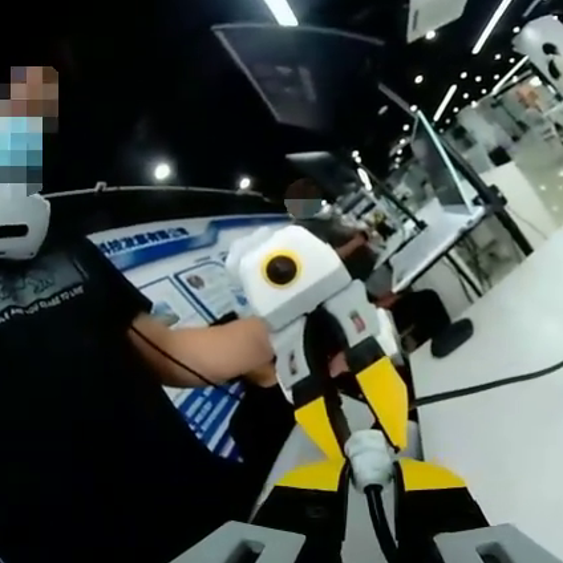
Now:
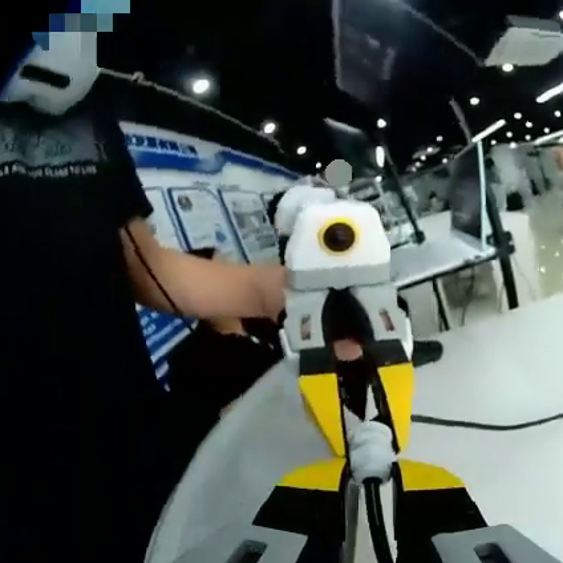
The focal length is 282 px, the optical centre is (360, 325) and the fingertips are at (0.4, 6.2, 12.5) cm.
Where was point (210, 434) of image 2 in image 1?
[266, 482]
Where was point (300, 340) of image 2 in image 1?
[290, 376]
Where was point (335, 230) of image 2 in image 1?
[274, 265]
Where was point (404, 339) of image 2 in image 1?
[377, 333]
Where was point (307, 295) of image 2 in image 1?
[287, 330]
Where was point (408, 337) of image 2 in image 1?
[382, 330]
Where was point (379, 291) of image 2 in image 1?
[346, 296]
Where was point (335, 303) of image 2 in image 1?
[312, 326]
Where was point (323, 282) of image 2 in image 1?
[292, 313]
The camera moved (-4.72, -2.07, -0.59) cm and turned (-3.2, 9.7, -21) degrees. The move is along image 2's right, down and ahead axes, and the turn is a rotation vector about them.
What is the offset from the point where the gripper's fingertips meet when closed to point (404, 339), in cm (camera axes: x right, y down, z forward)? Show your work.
Match in image 1: (377, 333)
Lens distortion: small
Corrected for the turn = (377, 333) rotated by (3.2, -9.7, 21) degrees = (329, 314)
Disparity in x = 329 - 404 = -75 px
Pixels from centre = 329 - 360 = -31 px
Depth = (focal length × move right - pixels from centre × move ahead) / disparity = (282 × (-4.72) - (-31) × (-0.59)) / (-75) = (-1331.04 - 18.29) / (-75) = -1349.33 / (-75) = 18.0 cm
Right of the camera = (x - centre x) × depth / focal length = (404 - 360) × 18.0 / 282 = 2.8 cm
Down from the camera = (y - centre y) × depth / focal length = (339 - 325) × 18.0 / 282 = 0.9 cm
From the fingertips = (right, down, depth) - fingertips = (2.8, 0.9, 18.0) - (0.4, 6.2, 12.5) = (2.4, -5.3, 5.5) cm
Between the fingers? no
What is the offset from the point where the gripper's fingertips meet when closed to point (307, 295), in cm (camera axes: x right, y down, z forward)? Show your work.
Match in image 1: (287, 330)
Lens distortion: small
Corrected for the turn = (287, 330) rotated by (3.2, -9.7, 21) degrees = (240, 277)
Disparity in x = 240 - 307 = -67 px
Pixels from centre = 240 - 360 = -120 px
Depth = (focal length × move right - pixels from centre × move ahead) / disparity = (282 × (-4.72) - (-120) × (-0.59)) / (-67) = (-1331.04 - 70.8) / (-67) = -1401.84 / (-67) = 20.9 cm
Right of the camera = (x - centre x) × depth / focal length = (307 - 360) × 20.9 / 282 = -3.9 cm
Down from the camera = (y - centre y) × depth / focal length = (295 - 325) × 20.9 / 282 = -2.2 cm
From the fingertips = (right, down, depth) - fingertips = (-3.9, -2.2, 20.9) - (0.4, 6.2, 12.5) = (-4.3, -8.4, 8.4) cm
Between the fingers? no
